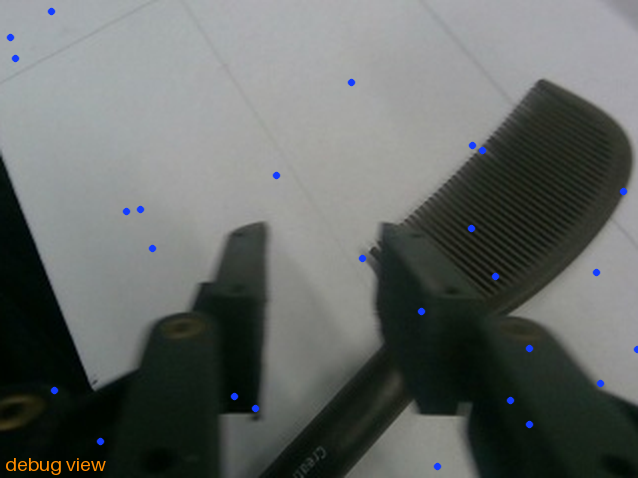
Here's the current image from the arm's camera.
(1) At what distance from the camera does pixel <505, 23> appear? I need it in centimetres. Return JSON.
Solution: {"result_cm": 19.5}
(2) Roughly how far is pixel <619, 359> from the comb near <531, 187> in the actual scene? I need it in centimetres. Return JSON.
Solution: {"result_cm": 6.6}
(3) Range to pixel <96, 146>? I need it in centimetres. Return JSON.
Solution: {"result_cm": 18.4}
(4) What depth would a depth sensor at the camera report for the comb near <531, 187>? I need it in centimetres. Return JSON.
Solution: {"result_cm": 17.0}
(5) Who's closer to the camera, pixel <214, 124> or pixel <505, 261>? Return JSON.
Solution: {"result": "pixel <505, 261>"}
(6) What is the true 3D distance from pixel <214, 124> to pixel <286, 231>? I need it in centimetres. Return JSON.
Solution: {"result_cm": 5.9}
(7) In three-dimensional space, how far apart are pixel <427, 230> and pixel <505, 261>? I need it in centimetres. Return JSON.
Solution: {"result_cm": 2.9}
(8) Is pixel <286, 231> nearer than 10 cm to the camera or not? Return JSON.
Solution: {"result": false}
